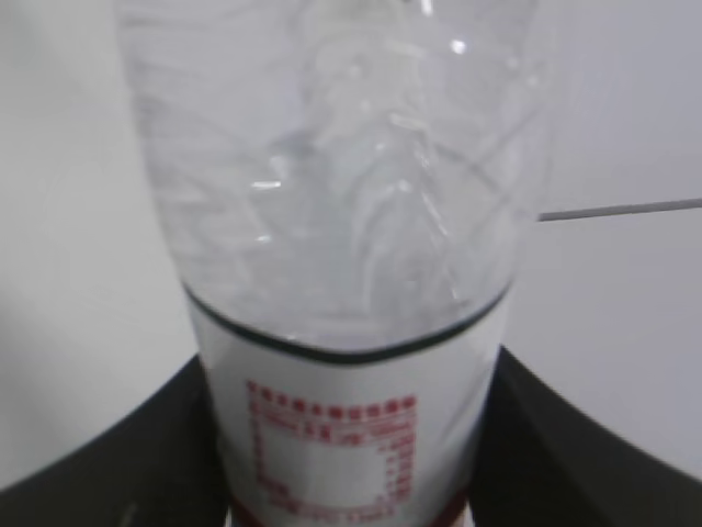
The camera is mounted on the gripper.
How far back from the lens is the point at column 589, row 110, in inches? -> 14.1
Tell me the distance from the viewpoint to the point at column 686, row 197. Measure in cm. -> 34.4
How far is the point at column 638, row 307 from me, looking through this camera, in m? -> 0.311
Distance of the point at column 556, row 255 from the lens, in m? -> 0.346
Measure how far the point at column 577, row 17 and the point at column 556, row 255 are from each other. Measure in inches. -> 6.1
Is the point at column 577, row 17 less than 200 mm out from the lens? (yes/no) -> No.
